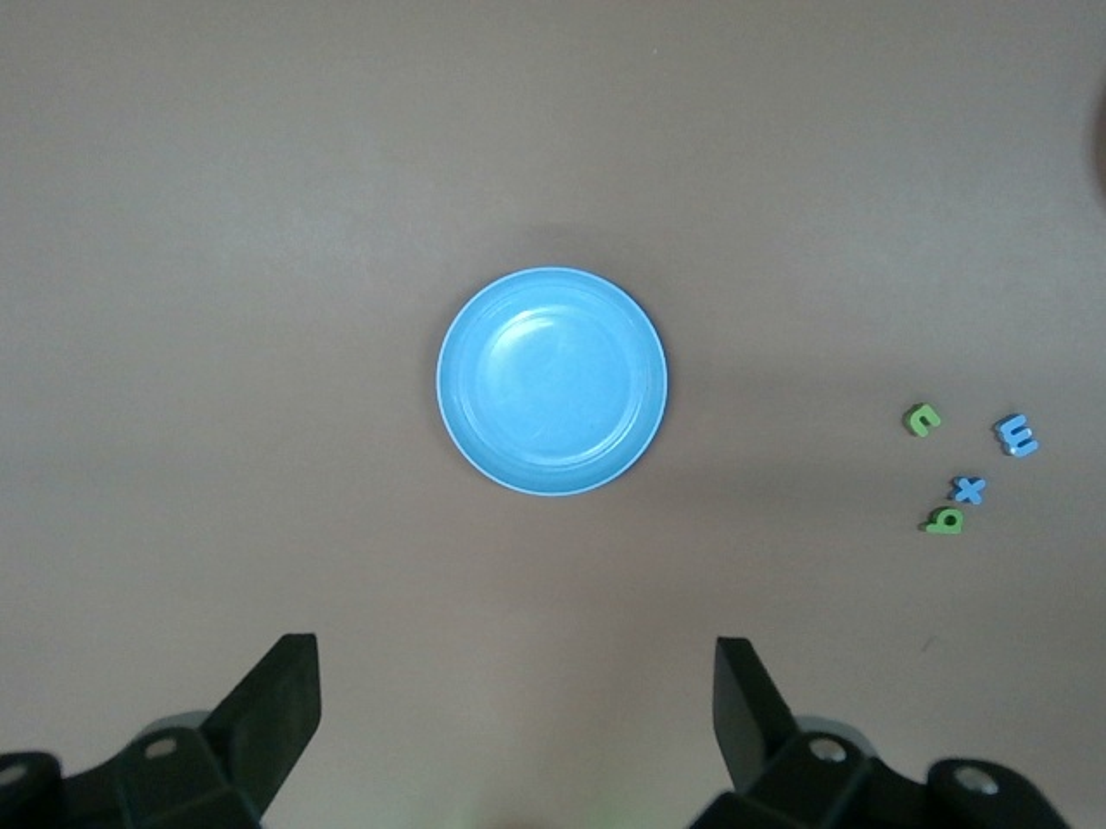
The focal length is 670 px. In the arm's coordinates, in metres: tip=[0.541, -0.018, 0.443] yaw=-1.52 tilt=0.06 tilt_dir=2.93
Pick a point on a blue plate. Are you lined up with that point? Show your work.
Blue plate: at (550, 380)
Where the gripper would land: (555, 419)
Error right in the picture ~ -0.003 m
Error up in the picture ~ 0.034 m
Picture right, in the arm's axes = (cos(yaw), sin(yaw)) = (cos(-1.52), sin(-1.52)) = (0.051, -0.999)
Picture up, in the arm's axes = (-sin(yaw), cos(yaw)) = (0.999, 0.051)
Move = error right * picture right + error up * picture up = -0.003 * (0.051, -0.999) + 0.034 * (0.999, 0.051) = (0.034, 0.005) m
New position = tip + move = (0.541, -0.018) + (0.034, 0.005) = (0.575, -0.013) m
Distance to move = sqrt(0.034**2 + 0.005**2) = 0.034 m
Lined up (within 0.02 m)? 0.034 >= 0.02, so no
